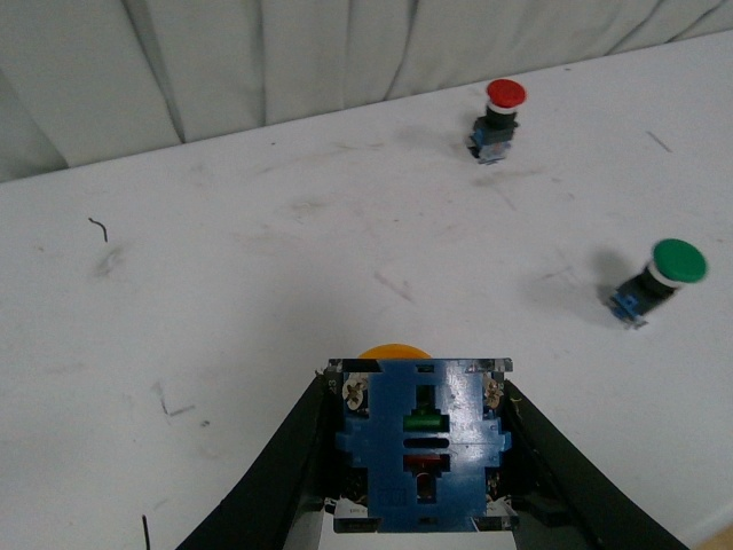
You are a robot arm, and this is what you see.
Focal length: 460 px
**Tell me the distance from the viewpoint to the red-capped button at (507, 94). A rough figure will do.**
43 cm

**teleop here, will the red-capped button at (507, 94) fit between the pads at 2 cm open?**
No

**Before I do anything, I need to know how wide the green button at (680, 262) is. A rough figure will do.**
4 cm

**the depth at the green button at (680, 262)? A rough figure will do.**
32 cm

